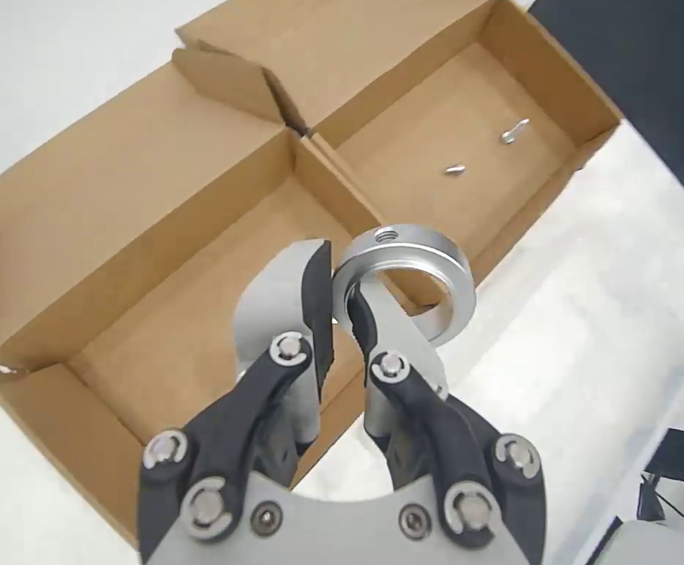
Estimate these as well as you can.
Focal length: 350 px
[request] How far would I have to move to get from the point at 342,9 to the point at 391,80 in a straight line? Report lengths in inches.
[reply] 6.8 inches
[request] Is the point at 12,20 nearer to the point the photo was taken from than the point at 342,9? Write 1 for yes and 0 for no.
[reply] 0
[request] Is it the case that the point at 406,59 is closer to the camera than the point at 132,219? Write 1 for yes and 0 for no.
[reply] 0
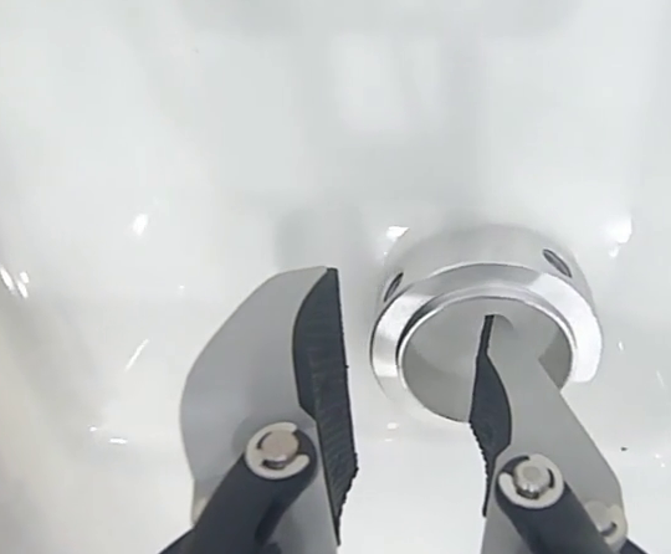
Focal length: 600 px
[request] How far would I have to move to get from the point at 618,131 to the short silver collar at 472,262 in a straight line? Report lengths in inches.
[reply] 1.4 inches
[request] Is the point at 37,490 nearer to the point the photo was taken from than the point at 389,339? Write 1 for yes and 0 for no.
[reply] 0
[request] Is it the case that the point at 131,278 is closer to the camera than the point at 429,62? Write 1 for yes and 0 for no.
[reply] 0
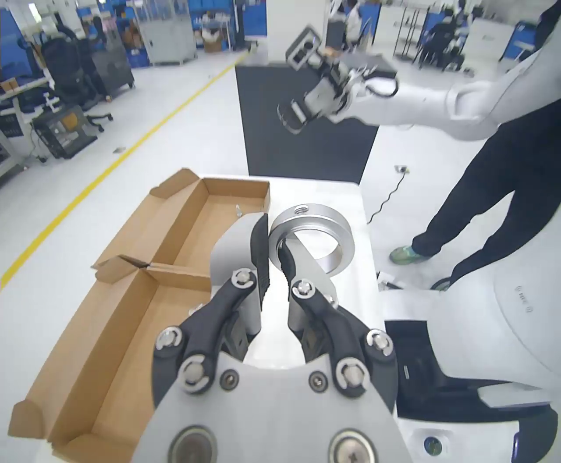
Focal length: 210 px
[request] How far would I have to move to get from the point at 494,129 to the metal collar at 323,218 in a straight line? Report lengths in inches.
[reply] 23.7 inches
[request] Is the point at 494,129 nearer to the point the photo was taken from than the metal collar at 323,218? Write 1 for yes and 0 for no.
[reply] 0
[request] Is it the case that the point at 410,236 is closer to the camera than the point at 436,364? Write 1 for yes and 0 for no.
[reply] 0
